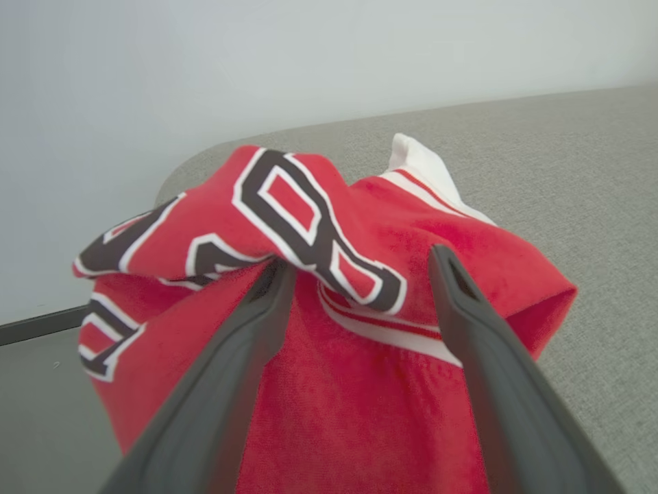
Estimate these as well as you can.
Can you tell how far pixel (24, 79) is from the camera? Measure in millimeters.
About 317 millimeters.

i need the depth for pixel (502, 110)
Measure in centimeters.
About 38.1 centimeters.

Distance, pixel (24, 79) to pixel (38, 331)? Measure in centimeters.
About 39.7 centimeters.

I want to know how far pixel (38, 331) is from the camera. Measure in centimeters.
About 53.2 centimeters.

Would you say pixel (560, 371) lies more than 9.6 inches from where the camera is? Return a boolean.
False

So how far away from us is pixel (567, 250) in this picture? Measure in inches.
About 9.5 inches.

